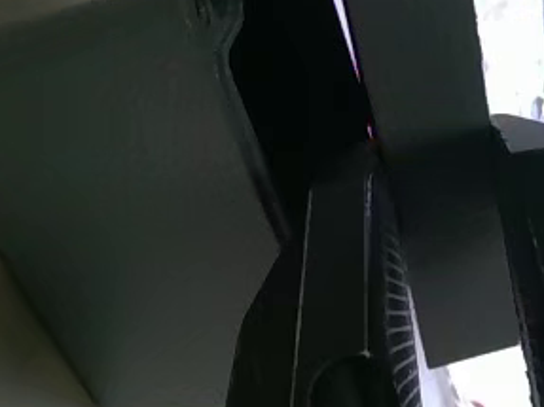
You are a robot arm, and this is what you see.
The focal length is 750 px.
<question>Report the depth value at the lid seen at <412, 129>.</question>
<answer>I'd estimate 3.5 inches.</answer>
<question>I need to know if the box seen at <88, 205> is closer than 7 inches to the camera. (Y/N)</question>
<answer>Y.</answer>
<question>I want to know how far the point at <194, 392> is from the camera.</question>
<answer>Looks like 4.4 inches.</answer>
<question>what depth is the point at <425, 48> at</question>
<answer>Estimated at 3.3 inches.</answer>
